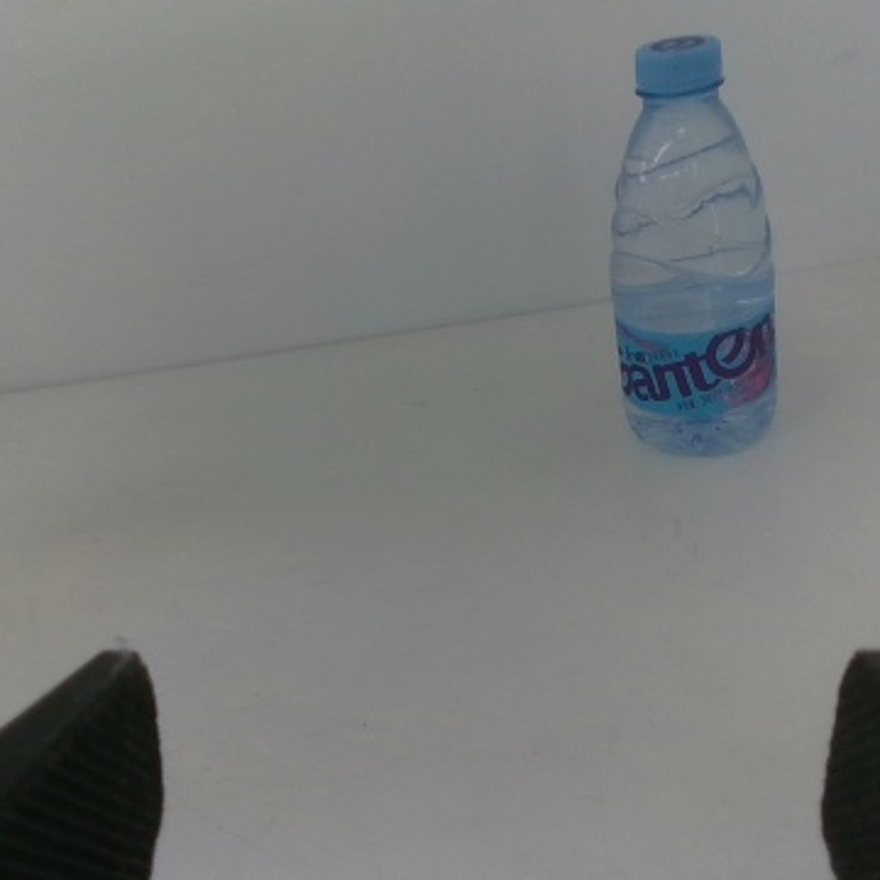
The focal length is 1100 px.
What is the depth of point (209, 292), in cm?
62.4
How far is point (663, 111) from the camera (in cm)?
41.8
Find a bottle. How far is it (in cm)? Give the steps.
Position in the image: (693, 231)
Edge pixels: (614, 245), (768, 245)
Size in pixels = 768 - 614 = 154 px
Physical size ~ 6.0 cm
Depth = focal length * physical size / size in pixels = 1100 * 6.0 / 154 = 42.9 cm
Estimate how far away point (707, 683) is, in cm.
35.1
